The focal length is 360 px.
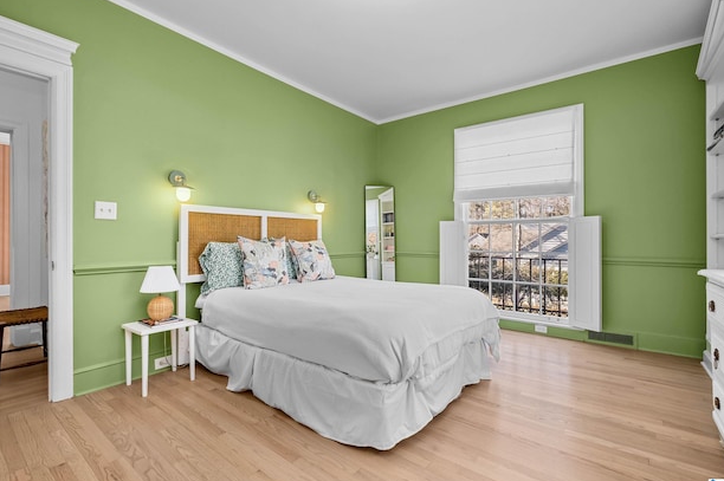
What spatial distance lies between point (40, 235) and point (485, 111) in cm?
500

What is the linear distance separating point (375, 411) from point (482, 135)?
3.52 m

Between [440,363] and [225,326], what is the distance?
5.06ft

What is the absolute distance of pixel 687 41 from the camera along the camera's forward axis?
123 inches

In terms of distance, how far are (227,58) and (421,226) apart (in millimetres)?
2904

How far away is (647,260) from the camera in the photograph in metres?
3.37

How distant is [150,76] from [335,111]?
7.26 ft

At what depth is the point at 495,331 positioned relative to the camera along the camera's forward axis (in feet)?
9.26

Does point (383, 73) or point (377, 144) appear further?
point (377, 144)

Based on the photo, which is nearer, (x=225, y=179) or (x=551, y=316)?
(x=225, y=179)

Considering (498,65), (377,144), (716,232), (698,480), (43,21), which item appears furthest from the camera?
(377,144)

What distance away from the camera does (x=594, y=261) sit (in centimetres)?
350

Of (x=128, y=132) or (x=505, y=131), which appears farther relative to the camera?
(x=505, y=131)

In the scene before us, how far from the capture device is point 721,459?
1713 mm

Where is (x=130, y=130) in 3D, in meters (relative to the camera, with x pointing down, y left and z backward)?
(-0.81, 1.71, -2.66)

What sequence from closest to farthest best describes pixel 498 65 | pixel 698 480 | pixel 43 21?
1. pixel 698 480
2. pixel 43 21
3. pixel 498 65

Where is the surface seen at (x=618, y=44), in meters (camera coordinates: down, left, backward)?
(-1.73, -2.25, -3.19)

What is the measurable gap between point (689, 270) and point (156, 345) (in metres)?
4.55

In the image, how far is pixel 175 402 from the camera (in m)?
2.31

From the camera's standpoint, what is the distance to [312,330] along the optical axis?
6.71 feet

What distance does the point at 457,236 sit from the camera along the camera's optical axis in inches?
172

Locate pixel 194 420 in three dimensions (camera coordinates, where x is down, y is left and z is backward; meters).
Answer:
(1.04, 0.97, -2.09)

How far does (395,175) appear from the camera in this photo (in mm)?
5026
